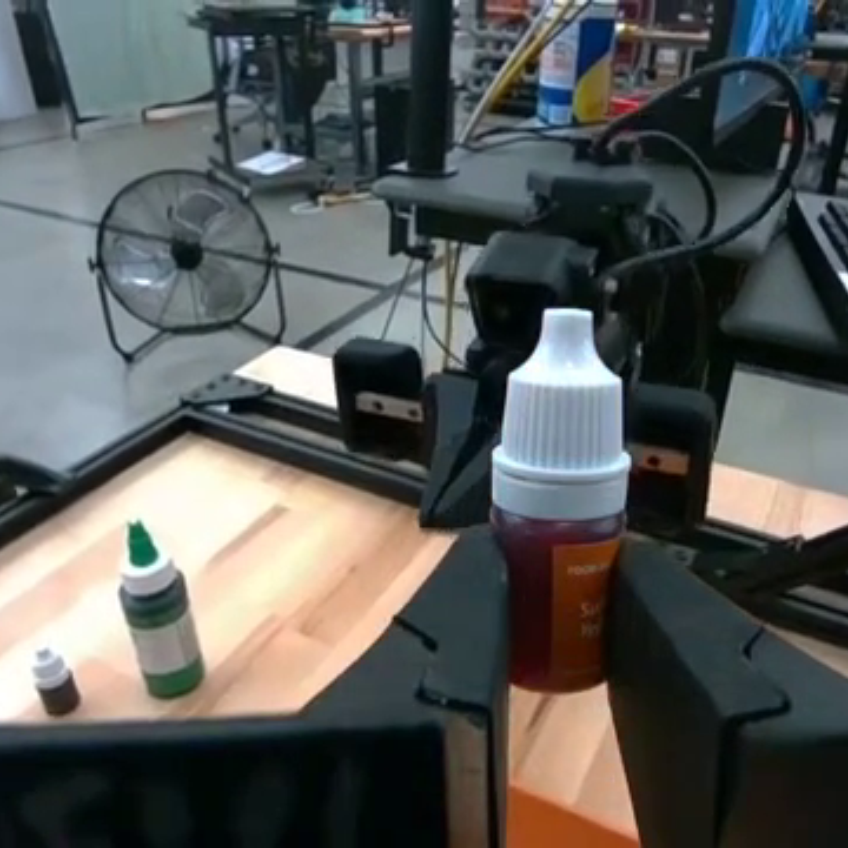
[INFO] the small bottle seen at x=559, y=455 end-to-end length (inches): 1.9
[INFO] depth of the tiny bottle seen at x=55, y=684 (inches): 16.9
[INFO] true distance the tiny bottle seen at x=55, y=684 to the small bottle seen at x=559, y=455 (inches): 17.6
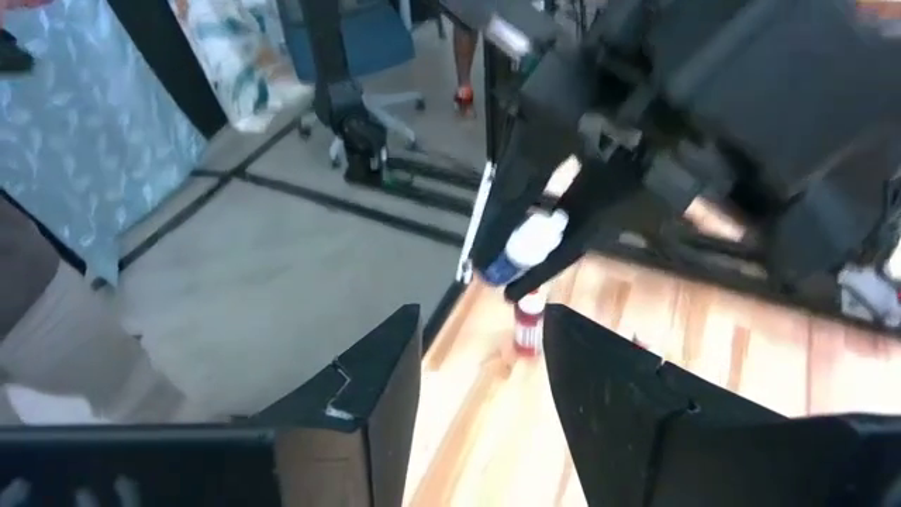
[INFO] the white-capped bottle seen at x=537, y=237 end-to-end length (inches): 1.6
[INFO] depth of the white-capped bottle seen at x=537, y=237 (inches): 7.0
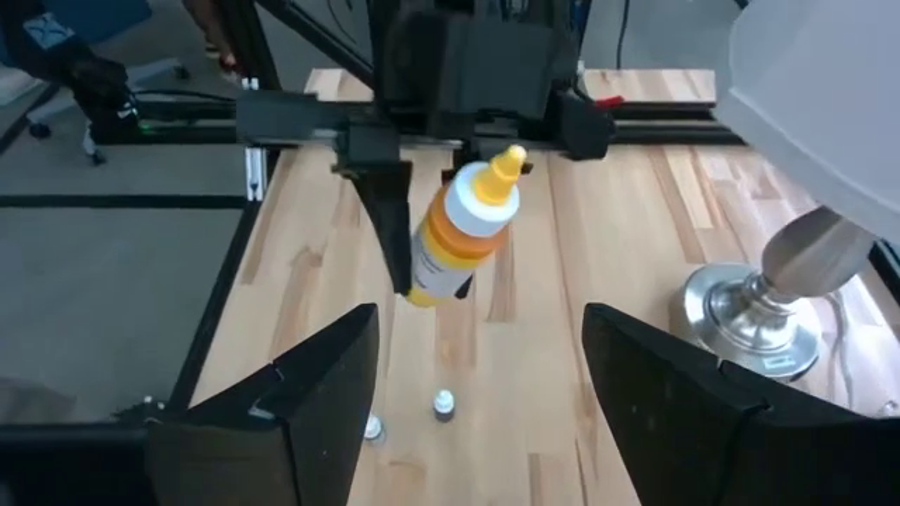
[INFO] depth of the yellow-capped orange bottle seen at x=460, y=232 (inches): 7.0
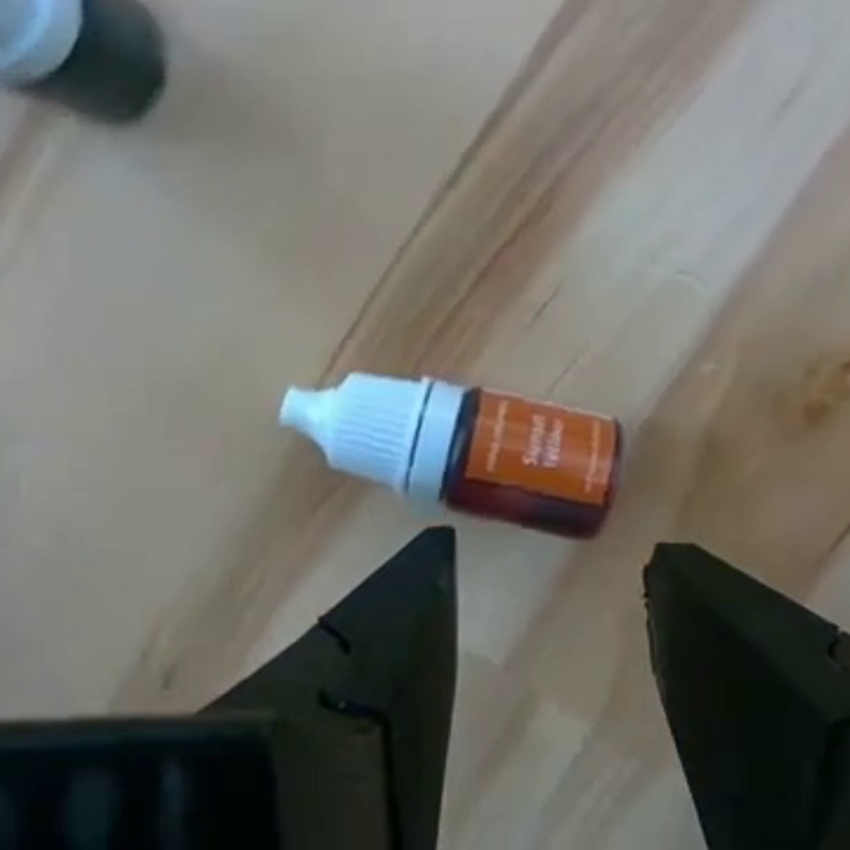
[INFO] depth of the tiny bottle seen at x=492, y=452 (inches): 4.1
